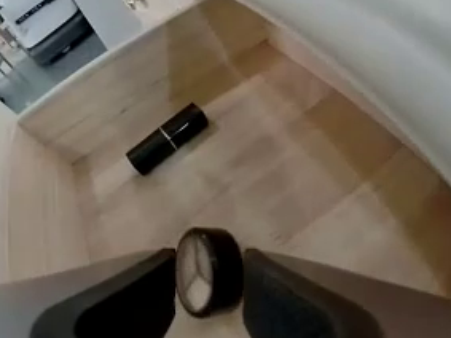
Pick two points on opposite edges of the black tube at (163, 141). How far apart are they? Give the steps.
Actual span ~ 7.6 cm
Endpoints: (132, 167), (202, 112)
Apparent span = sqrt((202 - 132)**2 + (167 - 112)**2) = 89 px
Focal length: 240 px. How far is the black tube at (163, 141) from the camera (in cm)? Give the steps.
Distance from the camera = focal length * actual span / apparent span = 240 * 7.6 / 89 = 20.5 cm
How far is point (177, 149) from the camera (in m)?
0.208
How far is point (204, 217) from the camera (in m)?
0.172
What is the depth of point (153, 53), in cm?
20.4
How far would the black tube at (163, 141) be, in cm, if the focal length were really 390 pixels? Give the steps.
Distance from the camera = focal length * actual span / apparent span = 390 * 7.6 / 89 = 33.3 cm
